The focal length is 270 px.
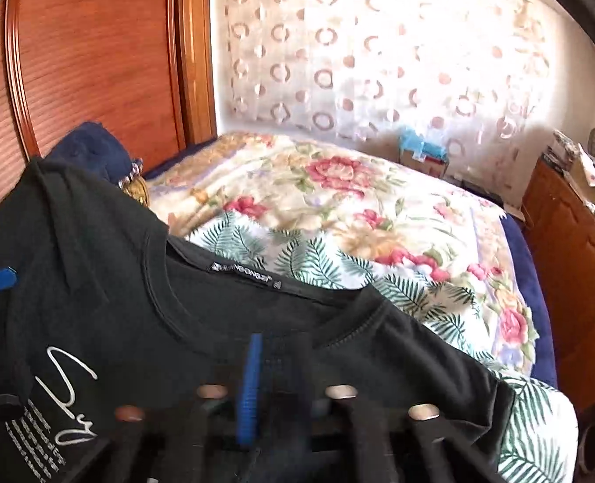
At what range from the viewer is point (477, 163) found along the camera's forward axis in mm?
1404

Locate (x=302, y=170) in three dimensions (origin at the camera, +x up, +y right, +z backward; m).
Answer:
(0.262, 0.022, -0.976)

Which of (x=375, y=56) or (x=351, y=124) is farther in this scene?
(x=351, y=124)

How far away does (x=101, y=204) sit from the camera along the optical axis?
18.8 cm

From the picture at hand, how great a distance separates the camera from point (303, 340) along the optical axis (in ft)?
0.565

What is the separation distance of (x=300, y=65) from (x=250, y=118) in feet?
1.851

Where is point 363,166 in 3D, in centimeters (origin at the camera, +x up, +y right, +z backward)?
(30.5, 26.6, -104.7)

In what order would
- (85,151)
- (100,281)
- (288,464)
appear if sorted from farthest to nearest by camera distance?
(85,151) → (100,281) → (288,464)

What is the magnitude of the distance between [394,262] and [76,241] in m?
0.615

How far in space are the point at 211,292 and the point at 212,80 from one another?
203.8 centimetres

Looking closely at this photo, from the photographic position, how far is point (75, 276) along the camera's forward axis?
0.522ft

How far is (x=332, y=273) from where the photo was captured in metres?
0.559

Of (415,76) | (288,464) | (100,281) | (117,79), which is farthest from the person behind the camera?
(415,76)

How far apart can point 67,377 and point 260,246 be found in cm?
50.0

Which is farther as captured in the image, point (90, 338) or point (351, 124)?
point (351, 124)

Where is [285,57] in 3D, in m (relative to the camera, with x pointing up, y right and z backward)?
(1.216, -0.053, -1.487)

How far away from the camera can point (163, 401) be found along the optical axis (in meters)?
0.129

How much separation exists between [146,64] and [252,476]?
45.22 inches

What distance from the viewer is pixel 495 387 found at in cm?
13.4

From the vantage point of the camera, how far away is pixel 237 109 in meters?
1.828

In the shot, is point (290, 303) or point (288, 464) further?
point (290, 303)

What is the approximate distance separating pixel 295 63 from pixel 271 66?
167 mm

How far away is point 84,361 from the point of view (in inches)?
5.25
